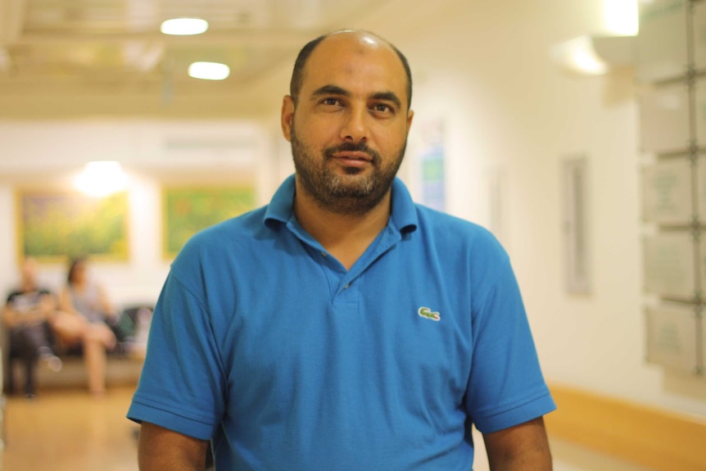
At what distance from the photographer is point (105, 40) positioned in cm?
637

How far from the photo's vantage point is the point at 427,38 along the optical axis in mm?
5445

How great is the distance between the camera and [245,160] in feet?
36.9

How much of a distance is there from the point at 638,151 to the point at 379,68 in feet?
7.26

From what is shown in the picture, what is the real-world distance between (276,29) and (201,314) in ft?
16.9

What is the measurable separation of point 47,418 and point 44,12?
4.17 metres

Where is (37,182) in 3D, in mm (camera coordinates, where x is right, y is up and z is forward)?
(-3931, 663, 10938)

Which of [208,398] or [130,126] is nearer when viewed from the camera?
[208,398]

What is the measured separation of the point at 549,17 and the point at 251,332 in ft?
10.0

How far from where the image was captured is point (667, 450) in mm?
3260

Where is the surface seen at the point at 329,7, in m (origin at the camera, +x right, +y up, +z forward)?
(-0.15, 1.50, 5.77)

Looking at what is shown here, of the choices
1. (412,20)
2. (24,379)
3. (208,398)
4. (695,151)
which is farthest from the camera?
(24,379)

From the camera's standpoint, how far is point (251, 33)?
6.41 metres

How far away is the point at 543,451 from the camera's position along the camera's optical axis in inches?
61.2

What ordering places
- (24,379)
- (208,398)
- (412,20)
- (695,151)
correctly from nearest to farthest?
(208,398) → (695,151) → (412,20) → (24,379)

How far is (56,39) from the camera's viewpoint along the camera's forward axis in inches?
251

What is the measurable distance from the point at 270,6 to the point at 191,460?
4542mm

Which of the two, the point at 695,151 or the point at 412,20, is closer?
the point at 695,151

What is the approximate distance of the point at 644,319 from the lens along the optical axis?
11.2 feet

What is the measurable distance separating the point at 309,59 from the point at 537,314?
2973 millimetres

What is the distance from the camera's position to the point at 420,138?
5633mm

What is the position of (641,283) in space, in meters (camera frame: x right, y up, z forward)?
(1.15, -0.19, 3.51)

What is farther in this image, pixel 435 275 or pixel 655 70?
pixel 655 70
